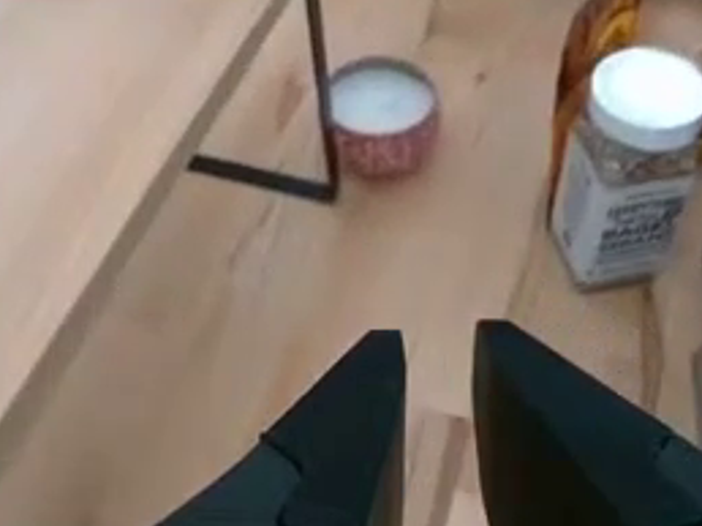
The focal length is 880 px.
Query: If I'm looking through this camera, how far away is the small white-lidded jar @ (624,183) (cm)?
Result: 34.8cm
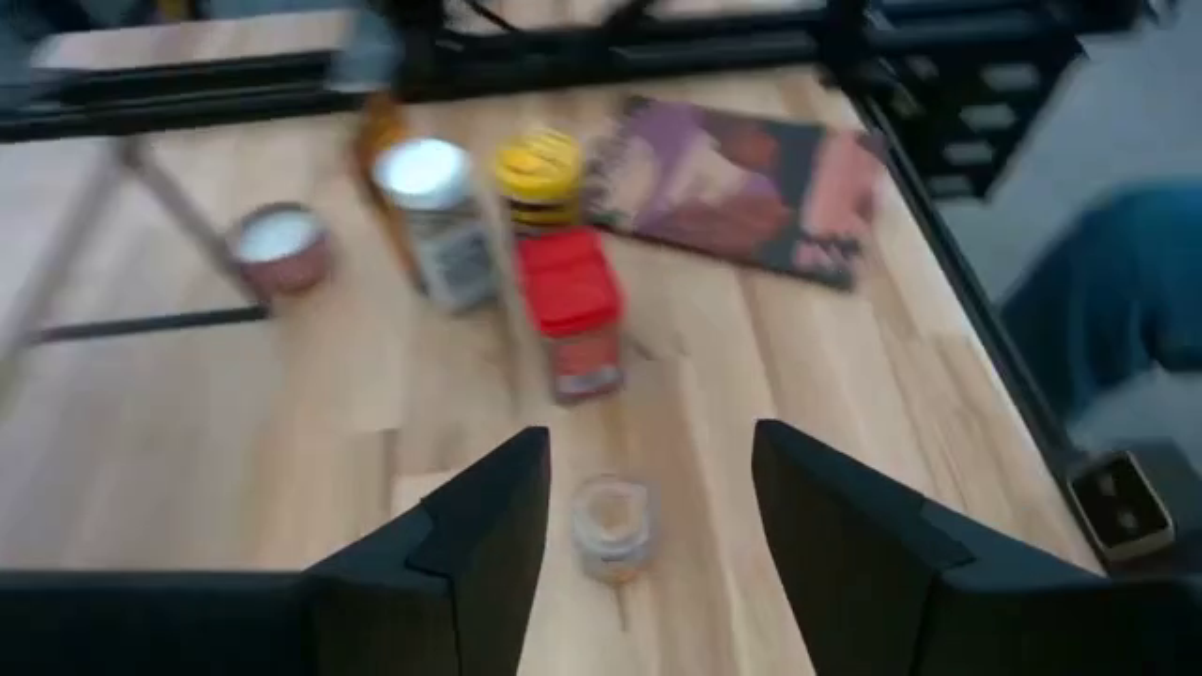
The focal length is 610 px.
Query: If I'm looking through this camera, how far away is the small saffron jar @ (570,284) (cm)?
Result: 31.4cm
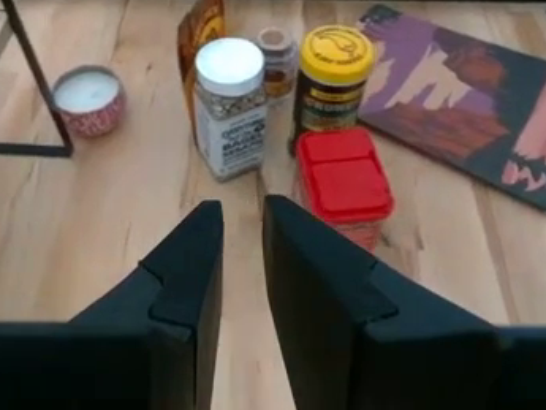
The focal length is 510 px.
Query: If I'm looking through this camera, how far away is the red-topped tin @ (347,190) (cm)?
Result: 29.8cm
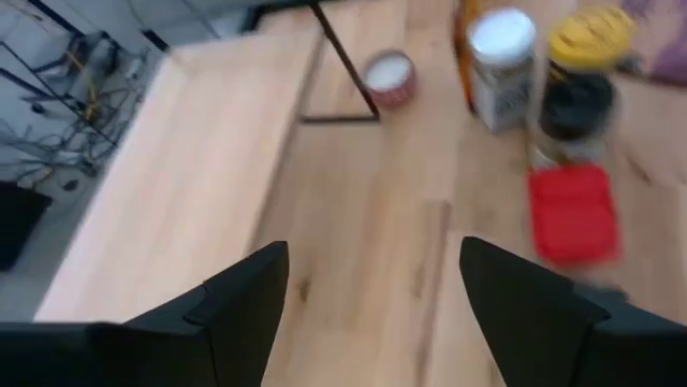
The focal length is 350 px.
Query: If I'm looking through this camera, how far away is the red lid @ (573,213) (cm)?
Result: 22.1cm
